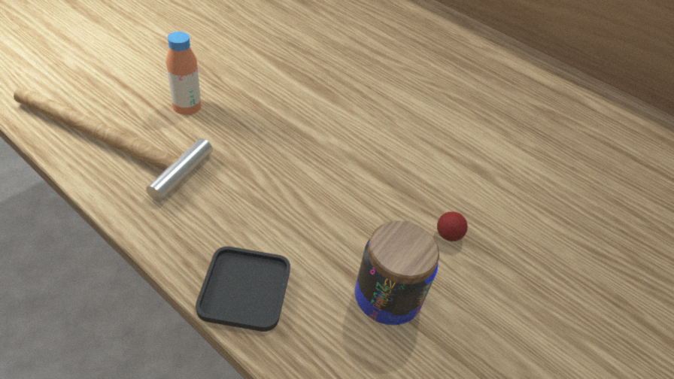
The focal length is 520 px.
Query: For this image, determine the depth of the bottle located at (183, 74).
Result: The estimated depth of the bottle located at (183, 74) from the camera is 30.0 inches.
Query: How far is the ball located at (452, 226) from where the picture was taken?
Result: The estimated depth of the ball located at (452, 226) from the camera is 26.6 inches.
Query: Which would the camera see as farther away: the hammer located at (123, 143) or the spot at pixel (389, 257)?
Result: Between the spot at pixel (389, 257) and the hammer located at (123, 143), the one that lies farther from the camera is the hammer located at (123, 143).
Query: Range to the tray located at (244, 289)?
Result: The camera sees the tray located at (244, 289) at a depth of 24.2 inches.
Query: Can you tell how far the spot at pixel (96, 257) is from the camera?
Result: The spot at pixel (96, 257) has a depth from the camera of 63.1 inches.
